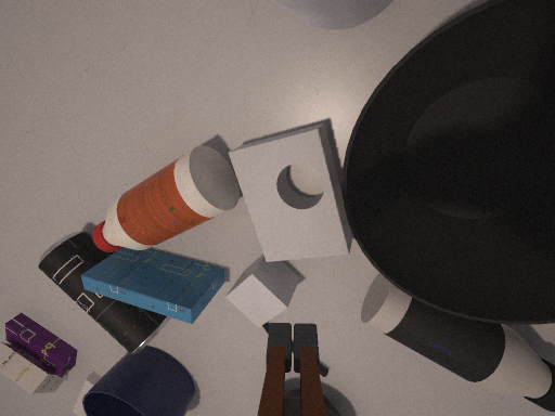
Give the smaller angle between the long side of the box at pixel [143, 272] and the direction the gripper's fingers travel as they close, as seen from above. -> 5°
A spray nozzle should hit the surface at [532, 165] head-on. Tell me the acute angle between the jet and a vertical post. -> 0°
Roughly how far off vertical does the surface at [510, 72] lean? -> 37°
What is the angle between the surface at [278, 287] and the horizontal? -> 90°
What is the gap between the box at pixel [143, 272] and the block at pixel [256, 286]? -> 20 mm
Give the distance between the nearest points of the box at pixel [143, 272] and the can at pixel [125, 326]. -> 4 mm
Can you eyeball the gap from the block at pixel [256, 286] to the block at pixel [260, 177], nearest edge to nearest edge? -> 6 mm
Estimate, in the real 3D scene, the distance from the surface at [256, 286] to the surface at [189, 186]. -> 93 mm
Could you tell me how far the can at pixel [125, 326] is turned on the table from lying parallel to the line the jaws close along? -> 44°
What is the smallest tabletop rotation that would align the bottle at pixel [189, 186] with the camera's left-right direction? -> 31°
